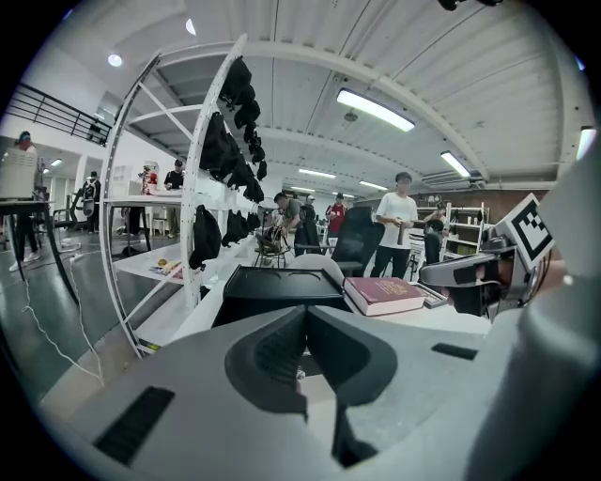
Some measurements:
Please estimate how far point (x=352, y=201) lies from the box seen at (x=282, y=287).
5.39 m
Depth-wise, point (x=178, y=266) or the box seen at (x=282, y=287): which comes first?
the box seen at (x=282, y=287)
Tell me the depth offset from point (x=267, y=235) to point (x=352, y=201).
3.01 m
